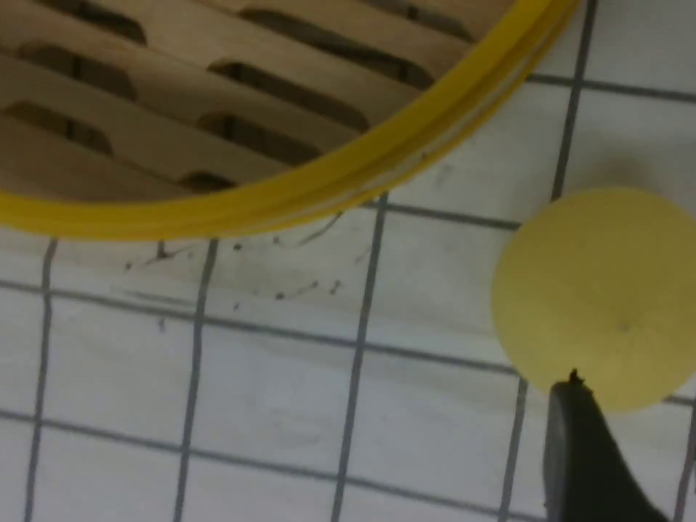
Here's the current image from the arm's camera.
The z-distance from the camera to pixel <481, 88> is 13.2 centimetres.
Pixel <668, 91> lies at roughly 17.8 centimetres from the camera.
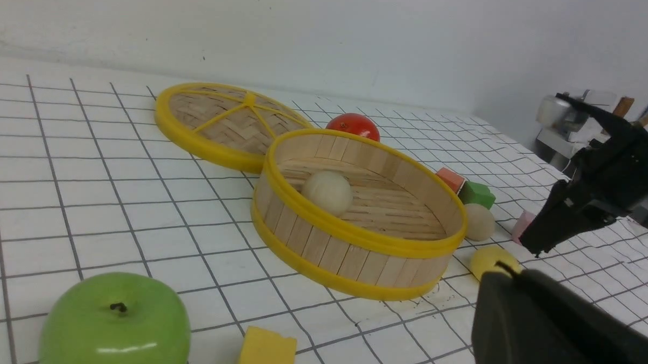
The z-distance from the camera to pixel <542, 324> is 9.3 centimetres.
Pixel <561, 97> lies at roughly 43.2 centimetres from the camera.
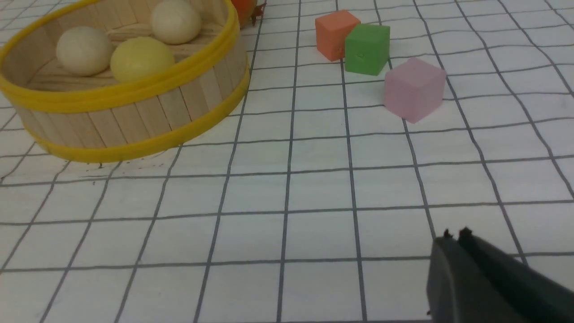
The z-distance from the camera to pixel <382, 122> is 34.0 centimetres.
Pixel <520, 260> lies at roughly 23.7 centimetres from the camera.
